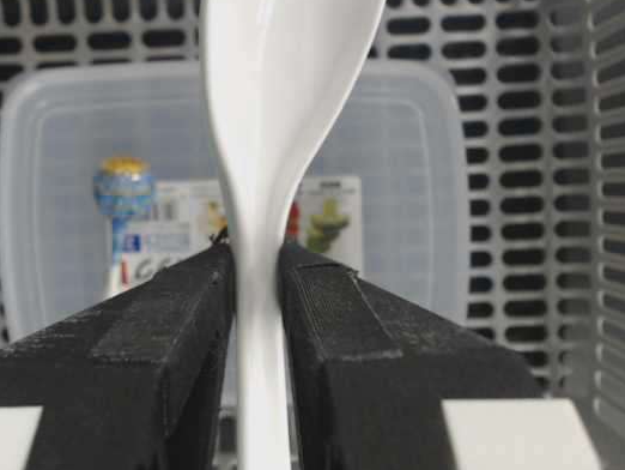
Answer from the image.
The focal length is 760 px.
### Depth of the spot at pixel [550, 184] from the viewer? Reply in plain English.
I'd estimate 438 mm.

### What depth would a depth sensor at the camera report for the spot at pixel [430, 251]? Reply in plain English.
Looks like 350 mm.

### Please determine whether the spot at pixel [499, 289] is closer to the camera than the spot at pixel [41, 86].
no

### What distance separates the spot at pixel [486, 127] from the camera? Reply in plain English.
Maybe 436 mm.

